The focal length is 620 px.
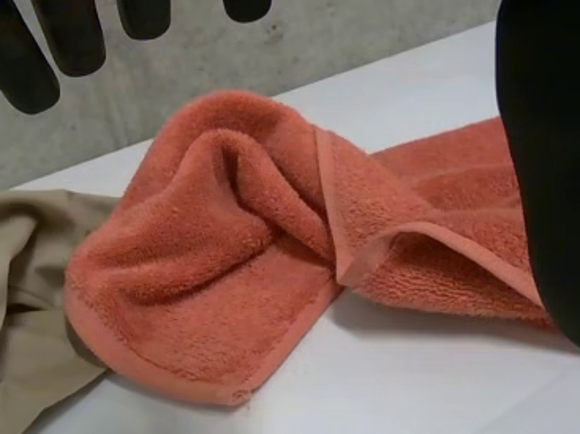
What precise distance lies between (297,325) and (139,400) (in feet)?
0.284

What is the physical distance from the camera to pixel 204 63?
71.8 cm

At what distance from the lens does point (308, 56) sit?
0.787m

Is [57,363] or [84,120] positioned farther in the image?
[84,120]

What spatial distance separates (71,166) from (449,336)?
49.9cm

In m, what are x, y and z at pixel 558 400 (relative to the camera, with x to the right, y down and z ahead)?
(0.114, 0.078, 0.263)

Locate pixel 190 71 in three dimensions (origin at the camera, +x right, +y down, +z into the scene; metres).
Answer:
(-0.114, -0.165, 0.712)

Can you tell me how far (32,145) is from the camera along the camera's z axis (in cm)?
64.5

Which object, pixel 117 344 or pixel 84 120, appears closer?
pixel 117 344

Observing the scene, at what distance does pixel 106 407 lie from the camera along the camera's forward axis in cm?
28.8

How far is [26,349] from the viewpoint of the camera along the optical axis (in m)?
0.312

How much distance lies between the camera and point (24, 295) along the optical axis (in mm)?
328

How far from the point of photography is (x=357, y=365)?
295 millimetres

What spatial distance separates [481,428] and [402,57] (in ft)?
2.138

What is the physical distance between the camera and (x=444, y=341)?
0.302m

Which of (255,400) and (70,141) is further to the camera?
(70,141)

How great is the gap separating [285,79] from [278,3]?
0.290ft

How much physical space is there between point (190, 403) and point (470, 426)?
0.412 ft

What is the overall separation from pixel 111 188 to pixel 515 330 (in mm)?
437

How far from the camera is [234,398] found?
0.279m

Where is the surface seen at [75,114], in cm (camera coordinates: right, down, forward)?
(-23.0, -10.9, 65.9)
